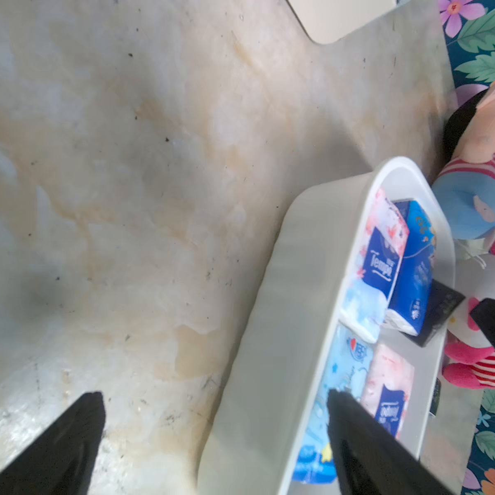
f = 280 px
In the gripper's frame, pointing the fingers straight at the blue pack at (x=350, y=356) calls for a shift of 66 millimetres right and 23 millimetres down.
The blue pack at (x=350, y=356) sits 143 millimetres from the camera.
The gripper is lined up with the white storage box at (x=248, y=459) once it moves 12 millimetres right and 55 millimetres down.
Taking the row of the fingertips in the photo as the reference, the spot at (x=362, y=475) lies below it.
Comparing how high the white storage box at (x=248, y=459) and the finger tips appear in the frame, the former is lower.
